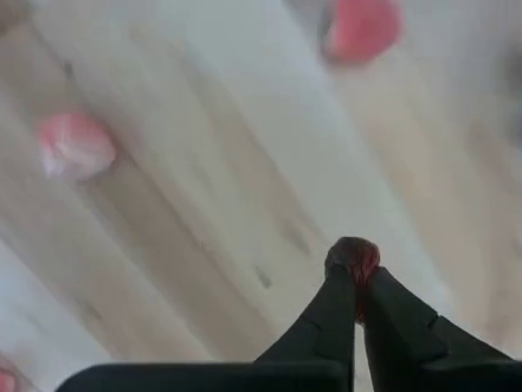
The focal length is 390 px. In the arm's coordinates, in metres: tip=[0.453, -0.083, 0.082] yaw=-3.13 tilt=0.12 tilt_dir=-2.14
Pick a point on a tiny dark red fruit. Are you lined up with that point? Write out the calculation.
Tiny dark red fruit: pixel (353, 256)
Where the gripper would land: (328, 205)
Error right in the image ≈ -0.001 m
Error up in the image ≈ 0.006 m, after correcting for the viewing angle (in raw pixels, the point is below the landing spot)
Image right, in the arm's axes = (cos(yaw), sin(yaw)) = (cos(-3.13), sin(-3.13)) = (-1.000, -0.012)
Image up, in the arm's axes = (-sin(yaw), cos(yaw)) = (0.012, -1.000)
Move = error right × image right + error up × image up = -0.001 × (-1.000, -0.012) + 0.006 × (0.012, -1.000) = (0.001, -0.006) m
Goal = tip + move = (0.453, -0.083) + (0.001, -0.006) = (0.454, -0.089) m
Distance to move = √(0.001² + (-0.006)²) = 0.006 m
Lined up (within 0.02 m)? 0.006 < 0.02, so yes
